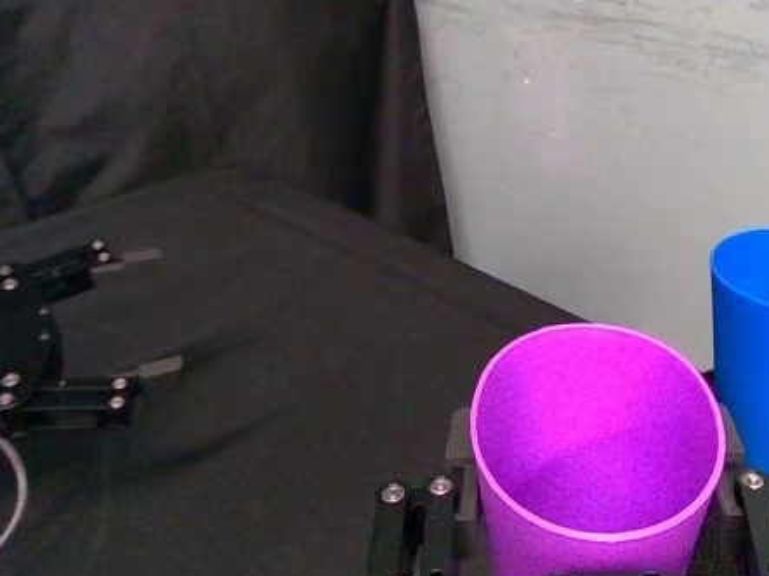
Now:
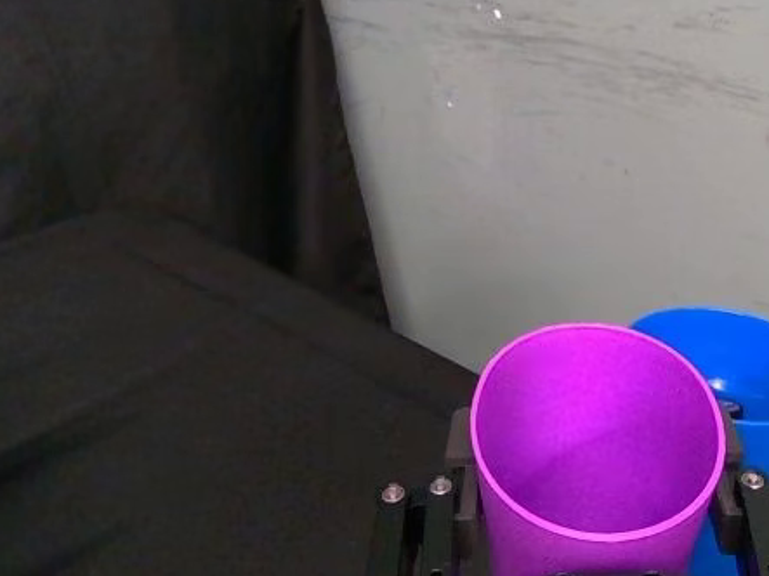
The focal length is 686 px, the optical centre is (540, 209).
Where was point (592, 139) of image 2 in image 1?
[664, 113]
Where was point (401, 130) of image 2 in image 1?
[478, 106]
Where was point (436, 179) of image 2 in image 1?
[510, 152]
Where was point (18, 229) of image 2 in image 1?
[145, 181]
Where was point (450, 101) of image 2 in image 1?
[528, 78]
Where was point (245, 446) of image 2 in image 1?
[371, 358]
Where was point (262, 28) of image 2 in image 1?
[357, 7]
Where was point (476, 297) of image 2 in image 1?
[542, 264]
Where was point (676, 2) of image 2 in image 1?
out of view
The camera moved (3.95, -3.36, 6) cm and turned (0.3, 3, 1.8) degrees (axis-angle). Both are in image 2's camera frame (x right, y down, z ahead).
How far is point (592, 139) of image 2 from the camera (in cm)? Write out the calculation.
Match in image 1: (664, 113)
Lens distortion: small
With the camera's turn undone = (664, 113) rotated by (-0.3, -3, -1.8) degrees = (624, 114)
Shift in x = 624 - 592 = 32 px
Pixels from centre = 624 - 540 = 84 px
Depth = (focal length × move right - pixels from centre × move ahead) / shift = (686 × 3.95 - 84 × 6) / 32 = (2709.7 - 504) / 32 = 2205.7 / 32 = 68.9 cm
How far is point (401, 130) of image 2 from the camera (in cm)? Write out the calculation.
Match in image 1: (478, 106)
Lens distortion: small
With the camera's turn undone = (478, 106) rotated by (-0.3, -3, -1.8) degrees = (438, 112)
Shift in x = 438 - 401 = 37 px
Pixels from centre = 438 - 540 = -102 px
Depth = (focal length × move right - pixels from centre × move ahead) / shift = (686 × 3.95 - (-102) × 6) / 37 = (2709.7 - (-612)) / 37 = 3321.7 / 37 = 89.8 cm
